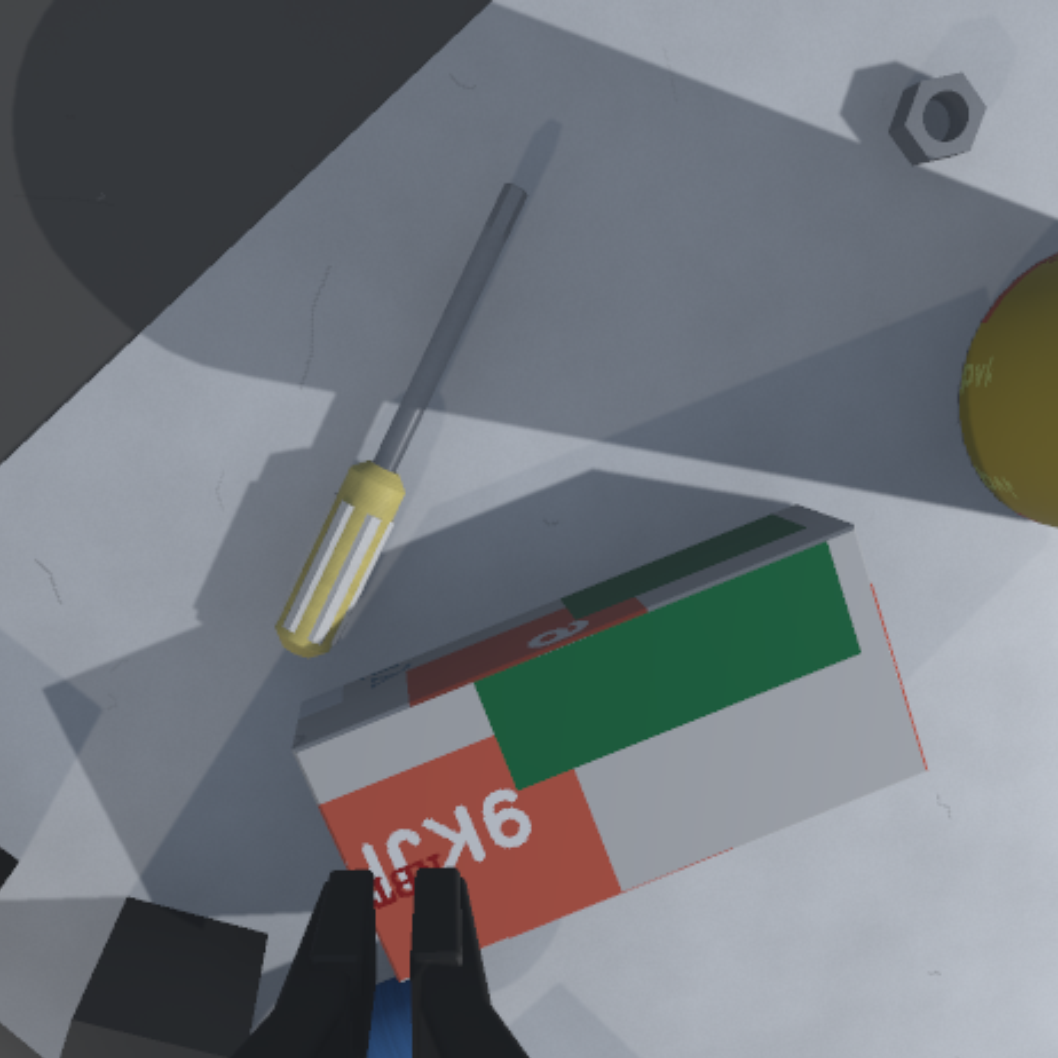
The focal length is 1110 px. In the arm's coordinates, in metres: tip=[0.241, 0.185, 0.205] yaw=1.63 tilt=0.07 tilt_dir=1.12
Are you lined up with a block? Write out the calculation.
Block: at (143, 1043)
Spot straight below the gripper: (384, 645)
Error right in the image ≈ -0.051 m
Error up in the image ≈ -0.067 m
Image right, in the arm's axes = (cos(yaw), sin(yaw)) = (cos(1.63), sin(1.63)) = (-0.059, 0.998)
Image up, in the arm's axes = (-sin(yaw), cos(yaw)) = (-0.998, -0.059)
Move = error right * image right + error up * image up = -0.051 * (-0.059, 0.998) + (-0.067) * (-0.998, -0.059) = (0.070, -0.047) m
Goal = tip + move = (0.241, 0.185) + (0.070, -0.047) = (0.311, 0.138) m
Length of the move = sqrt(0.070^2 + (-0.047)^2) = 0.084 m
Lined up (within 0.02 m)? 0.084 >= 0.02, so no
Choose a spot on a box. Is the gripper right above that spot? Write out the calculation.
Box: at (617, 731)
Spot straight below the gripper: (384, 645)
Error right in the image ≈ 0.049 m
Error up in the image ≈ -0.012 m
Image right, in the arm's axes = (cos(yaw), sin(yaw)) = (cos(1.63), sin(1.63)) = (-0.059, 0.998)
Image up, in the arm's axes = (-sin(yaw), cos(yaw)) = (-0.998, -0.059)
Move = error right * image right + error up * image up = 0.049 * (-0.059, 0.998) + (-0.012) * (-0.998, -0.059) = (0.009, 0.050) m
Goal = tip + move = (0.241, 0.185) + (0.009, 0.050) = (0.250, 0.235) m
Length of the move = sqrt(0.009^2 + 0.050^2) = 0.051 m
Lined up (within 0.02 m)? 0.051 >= 0.02, so no
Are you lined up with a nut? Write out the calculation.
Nut: at (958, 111)
Spot straight below the gripper: (384, 645)
Error right in the image ≈ 0.129 m
Error up in the image ≈ 0.117 m
Image right, in the arm's axes = (cos(yaw), sin(yaw)) = (cos(1.63), sin(1.63)) = (-0.059, 0.998)
Image up, in the arm's axes = (-sin(yaw), cos(yaw)) = (-0.998, -0.059)
Move = error right * image right + error up * image up = 0.129 * (-0.059, 0.998) + 0.117 * (-0.998, -0.059) = (-0.124, 0.122) m
Goal = tip + move = (0.241, 0.185) + (-0.124, 0.122) = (0.117, 0.307) m
Length of the move = sqrt((-0.124)^2 + 0.122^2) = 0.174 m
Lined up (within 0.02 m)? 0.174 >= 0.02, so no
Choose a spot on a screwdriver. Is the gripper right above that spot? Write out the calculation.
Screwdriver: at (376, 479)
Spot straight below the gripper: (384, 645)
Error right in the image ≈ 0.000 m
Error up in the image ≈ 0.040 m
Image right, in the arm's axes = (cos(yaw), sin(yaw)) = (cos(1.63), sin(1.63)) = (-0.059, 0.998)
Image up, in the arm's axes = (-sin(yaw), cos(yaw)) = (-0.998, -0.059)
Move = error right * image right + error up * image up = 0.000 * (-0.059, 0.998) + 0.040 * (-0.998, -0.059) = (-0.040, -0.002) m
Goal = tip + move = (0.241, 0.185) + (-0.040, -0.002) = (0.201, 0.183) m
Length of the move = sqrt((-0.040)^2 + (-0.002)^2) = 0.040 m
Lined up (within 0.02 m)? 0.040 >= 0.02, so no
